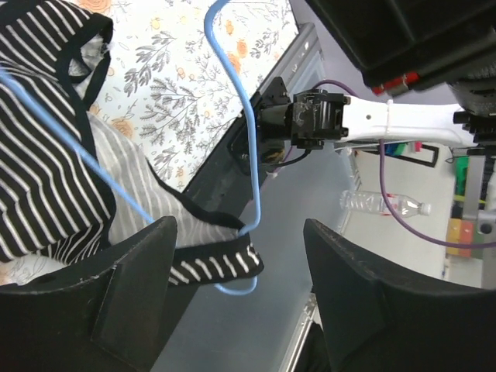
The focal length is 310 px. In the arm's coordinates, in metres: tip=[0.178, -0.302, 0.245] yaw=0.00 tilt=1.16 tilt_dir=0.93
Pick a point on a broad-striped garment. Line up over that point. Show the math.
Broad-striped garment: at (63, 215)
Where the gripper would land: (70, 202)
Offset right in the image ≈ -0.005 m
Offset up in the image ≈ -0.011 m
Image right, in the arm's axes = (cos(yaw), sin(yaw)) = (cos(0.00), sin(0.00)) = (1.000, 0.000)
Image up, in the arm's axes = (-sin(yaw), cos(yaw)) = (0.000, 1.000)
Move = offset right × image right + offset up × image up = -0.005 × (1.000, 0.000) + (-0.011) × (0.000, 1.000) = (-0.005, -0.011) m
Target = tip + move = (0.178, -0.302) + (-0.005, -0.011) = (0.173, -0.313) m
Length of the move = √((-0.005)² + (-0.011)²) = 0.012 m
Lined up to begin with (within 0.02 m)? 0.012 < 0.02, so yes
